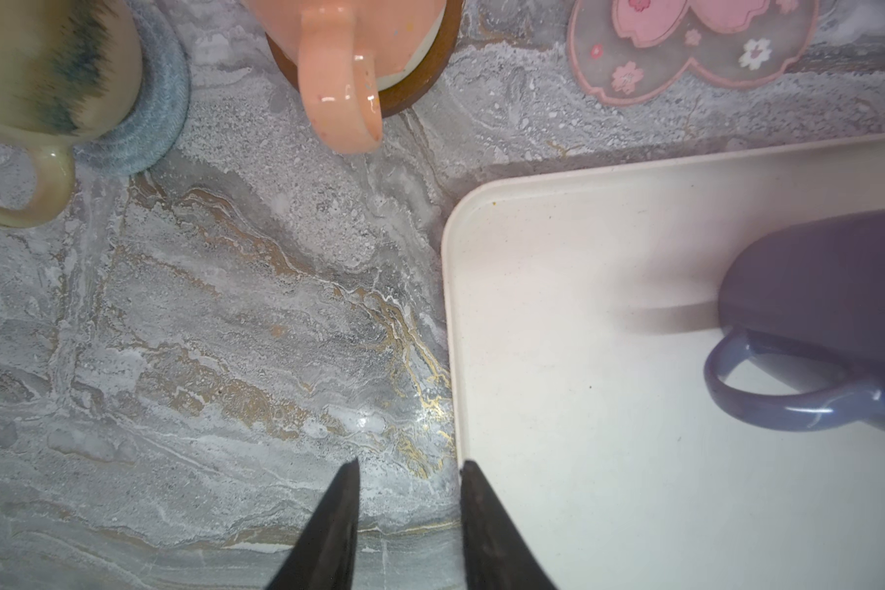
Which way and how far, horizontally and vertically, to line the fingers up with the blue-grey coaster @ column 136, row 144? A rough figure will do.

Left: 163mm, up: 71mm.

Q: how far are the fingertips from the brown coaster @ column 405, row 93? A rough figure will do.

Approximately 174mm.

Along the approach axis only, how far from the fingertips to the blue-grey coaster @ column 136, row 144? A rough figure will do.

Approximately 157mm.

